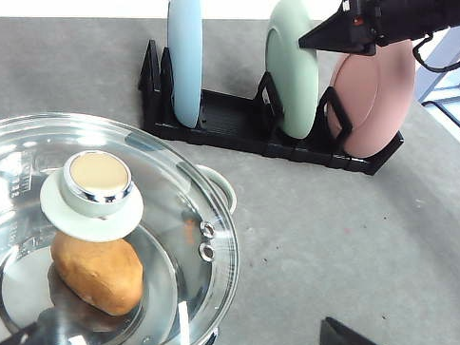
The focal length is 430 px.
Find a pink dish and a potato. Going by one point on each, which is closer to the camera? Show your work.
Pink dish: pixel (373, 86), depth ≈ 61.1 cm
Potato: pixel (102, 271), depth ≈ 35.3 cm
Compare the depths: 35.3 < 61.1
Closer: potato
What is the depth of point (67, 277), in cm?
36.8
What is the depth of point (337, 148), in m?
0.71
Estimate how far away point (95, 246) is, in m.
0.35
